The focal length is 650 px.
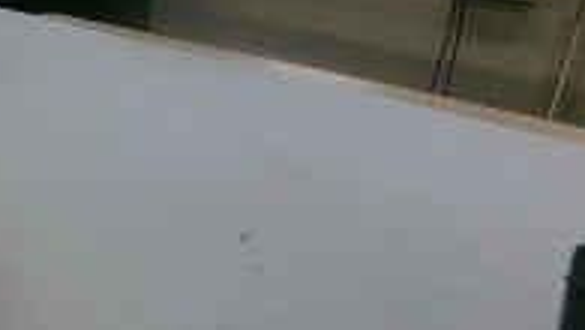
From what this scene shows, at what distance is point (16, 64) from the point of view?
0.47 meters

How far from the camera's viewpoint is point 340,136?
0.40 meters

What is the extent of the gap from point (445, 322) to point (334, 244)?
0.06 meters

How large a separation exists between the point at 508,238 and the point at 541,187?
0.07 m

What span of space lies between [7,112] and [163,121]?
96 millimetres

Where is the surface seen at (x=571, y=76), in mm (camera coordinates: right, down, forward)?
(578, -181, 1485)

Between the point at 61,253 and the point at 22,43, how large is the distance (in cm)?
33.3

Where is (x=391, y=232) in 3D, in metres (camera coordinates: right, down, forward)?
(0.043, 0.030, 0.295)

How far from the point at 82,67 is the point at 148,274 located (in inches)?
10.91

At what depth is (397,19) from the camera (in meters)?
1.58

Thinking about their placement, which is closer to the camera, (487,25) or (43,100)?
(43,100)

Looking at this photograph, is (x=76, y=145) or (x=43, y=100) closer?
(x=76, y=145)

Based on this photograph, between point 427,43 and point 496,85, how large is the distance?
0.18 metres

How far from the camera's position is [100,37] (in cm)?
56.2

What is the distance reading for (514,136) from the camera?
419 mm

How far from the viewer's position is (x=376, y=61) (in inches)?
64.60

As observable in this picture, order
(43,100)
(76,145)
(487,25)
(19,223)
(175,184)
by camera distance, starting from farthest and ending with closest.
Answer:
(487,25)
(43,100)
(76,145)
(175,184)
(19,223)

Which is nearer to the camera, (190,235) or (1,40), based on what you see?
(190,235)

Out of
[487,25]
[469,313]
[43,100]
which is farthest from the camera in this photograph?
[487,25]

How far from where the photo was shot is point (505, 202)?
333 mm

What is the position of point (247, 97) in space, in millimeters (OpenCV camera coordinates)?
(-32, -45, 445)

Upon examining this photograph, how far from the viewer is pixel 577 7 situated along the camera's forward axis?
1439 millimetres

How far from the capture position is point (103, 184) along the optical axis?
30.9cm
